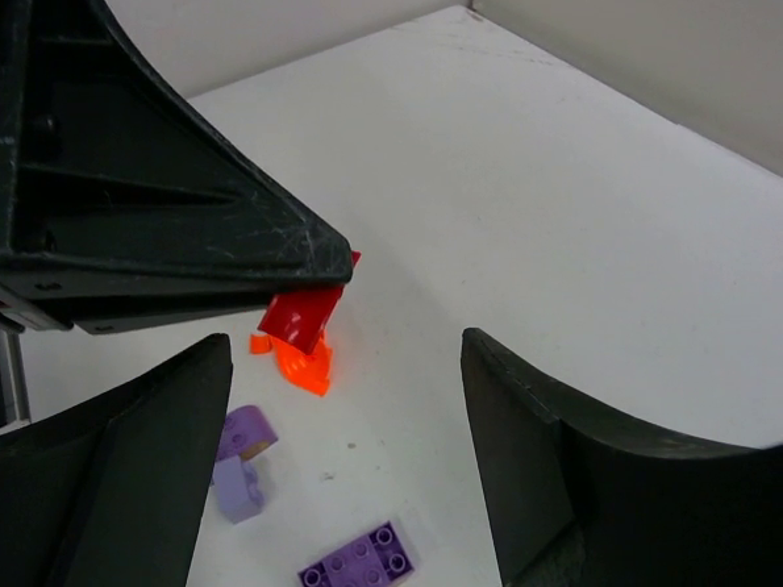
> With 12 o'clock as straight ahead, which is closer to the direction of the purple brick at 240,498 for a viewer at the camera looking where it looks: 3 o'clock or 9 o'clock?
9 o'clock
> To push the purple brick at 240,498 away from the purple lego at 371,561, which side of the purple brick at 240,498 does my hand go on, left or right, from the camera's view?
right
